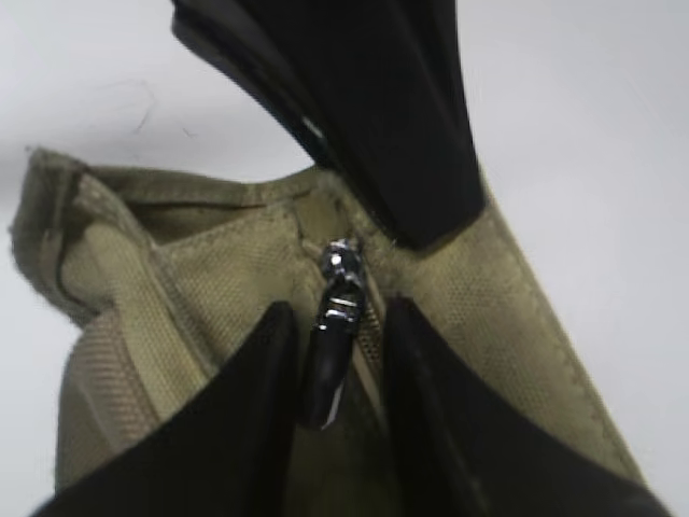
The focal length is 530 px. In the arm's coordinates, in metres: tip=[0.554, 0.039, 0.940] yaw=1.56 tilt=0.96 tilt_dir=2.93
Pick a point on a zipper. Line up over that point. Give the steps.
Zipper: pixel (342, 282)
Spot straight below the gripper: (338, 353)
Gap right in the image ≈ 0.001 m
Gap up in the image ≈ 0.018 m
Image right, in the arm's axes = (cos(yaw), sin(yaw)) = (cos(1.56), sin(1.56)) = (0.011, 1.000)
Image up, in the arm's axes = (-sin(yaw), cos(yaw)) = (-1.000, 0.011)
Move = gap right · image right + gap up · image up = 0.001 · (0.011, 1.000) + 0.018 · (-1.000, 0.011) = (-0.018, 0.001) m
Target = tip + move = (0.554, 0.039) + (-0.018, 0.001) = (0.536, 0.040) m
Length of the move = √((-0.018)² + 0.001²) = 0.018 m
Already lined up (within 0.02 m)? 0.018 < 0.02, so yes
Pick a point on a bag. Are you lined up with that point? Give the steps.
Bag: pixel (216, 280)
Spot straight below the gripper: (338, 353)
Gap right in the image ≈ -0.029 m
Gap up in the image ≈ 0.020 m
Image right, in the arm's axes = (cos(yaw), sin(yaw)) = (cos(1.56), sin(1.56)) = (0.011, 1.000)
Image up, in the arm's axes = (-sin(yaw), cos(yaw)) = (-1.000, 0.011)
Move = gap right · image right + gap up · image up = -0.029 · (0.011, 1.000) + 0.020 · (-1.000, 0.011) = (-0.020, -0.029) m
Target = tip + move = (0.554, 0.039) + (-0.020, -0.029) = (0.534, 0.010) m
Length of the move = √((-0.020)² + (-0.029)²) = 0.035 m
Lined up (within 0.02 m)? 0.035 ≥ 0.02, so no
